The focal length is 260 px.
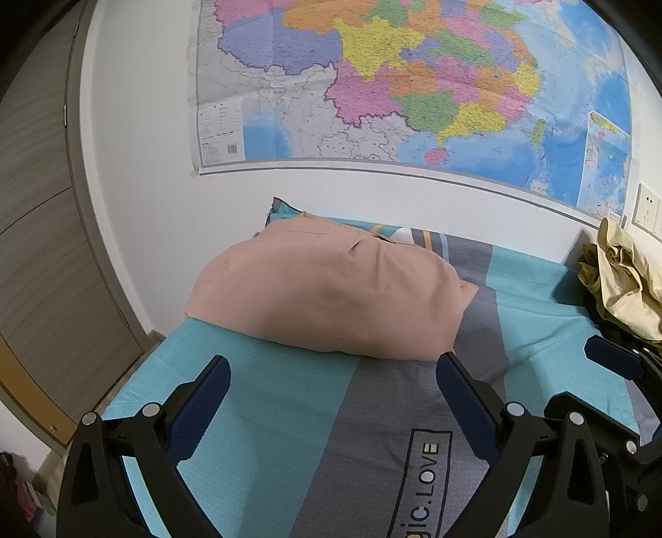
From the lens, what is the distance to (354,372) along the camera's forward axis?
0.237 m

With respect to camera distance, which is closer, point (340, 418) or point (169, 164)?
point (340, 418)

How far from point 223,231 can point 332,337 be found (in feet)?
1.492

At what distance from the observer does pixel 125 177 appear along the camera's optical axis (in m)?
0.599

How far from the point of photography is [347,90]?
1.055 ft

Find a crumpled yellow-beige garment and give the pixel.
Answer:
(620, 284)

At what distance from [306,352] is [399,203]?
287mm

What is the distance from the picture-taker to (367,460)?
0.528 feet

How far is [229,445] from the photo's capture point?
6.67 inches

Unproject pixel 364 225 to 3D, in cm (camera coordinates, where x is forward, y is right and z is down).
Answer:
(43.8, 5.7, -9.6)

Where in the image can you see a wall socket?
[648, 207]

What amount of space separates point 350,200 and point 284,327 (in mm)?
267

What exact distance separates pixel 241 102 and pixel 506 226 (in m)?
0.525

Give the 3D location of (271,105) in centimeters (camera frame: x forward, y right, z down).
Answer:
(36.8, -11.0, -31.2)

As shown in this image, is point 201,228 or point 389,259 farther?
point 201,228

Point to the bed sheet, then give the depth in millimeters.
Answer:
(289, 414), 200 millimeters

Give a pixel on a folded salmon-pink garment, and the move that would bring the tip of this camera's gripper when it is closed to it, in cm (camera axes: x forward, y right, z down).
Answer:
(332, 298), offset (14.9, 0.0, -1.5)

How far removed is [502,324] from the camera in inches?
10.91

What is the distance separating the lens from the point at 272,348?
266 millimetres

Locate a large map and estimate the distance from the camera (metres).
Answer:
[414,82], 0.281 metres

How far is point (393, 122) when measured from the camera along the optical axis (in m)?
0.332

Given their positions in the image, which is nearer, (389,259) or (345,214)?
(389,259)
